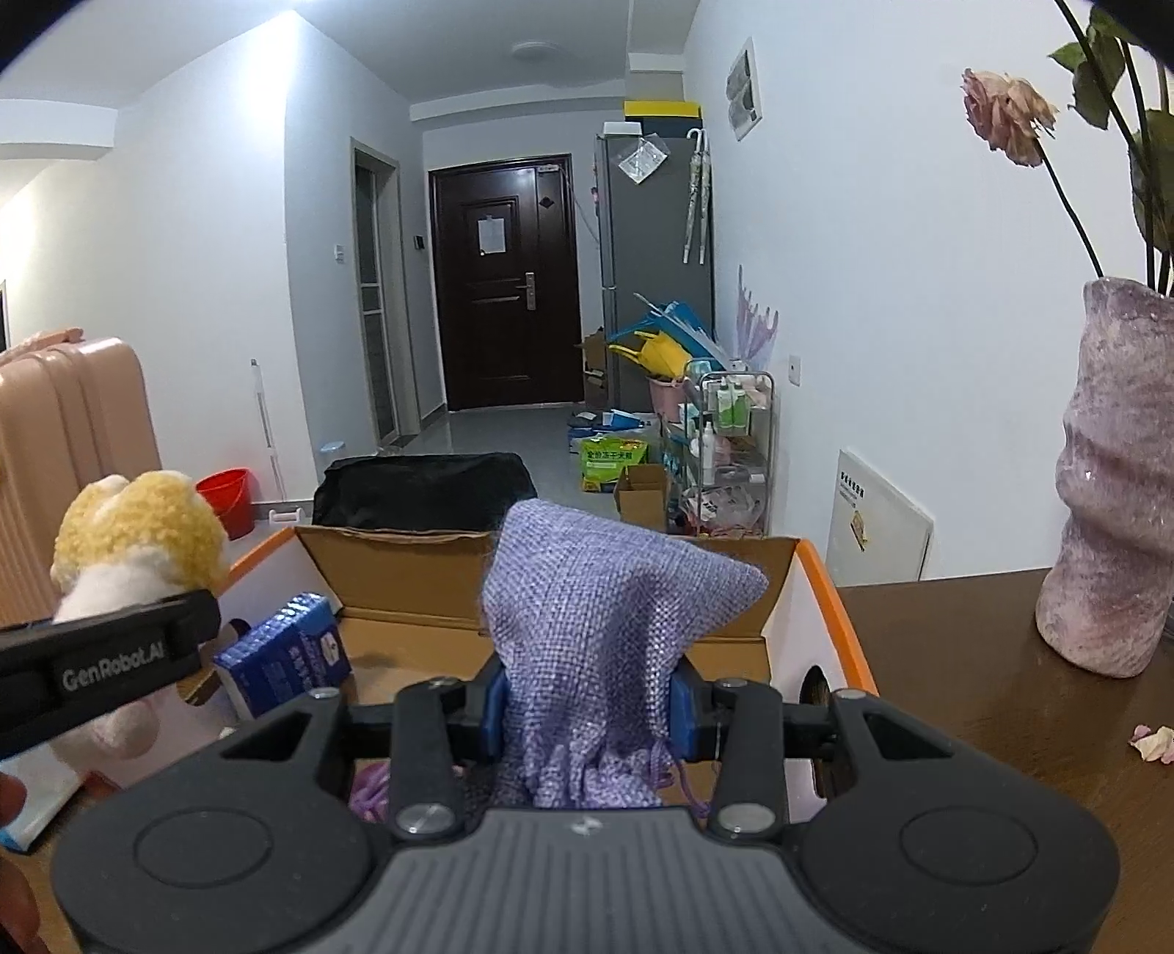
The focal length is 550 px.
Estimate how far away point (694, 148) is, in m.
2.190
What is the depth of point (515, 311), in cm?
419.7
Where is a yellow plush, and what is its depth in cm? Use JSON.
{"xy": [136, 541], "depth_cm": 13.9}
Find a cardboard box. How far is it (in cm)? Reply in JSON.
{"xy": [642, 488], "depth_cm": 206.9}
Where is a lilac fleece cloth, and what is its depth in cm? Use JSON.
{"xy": [593, 604], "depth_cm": 11.7}
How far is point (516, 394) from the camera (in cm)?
449.9
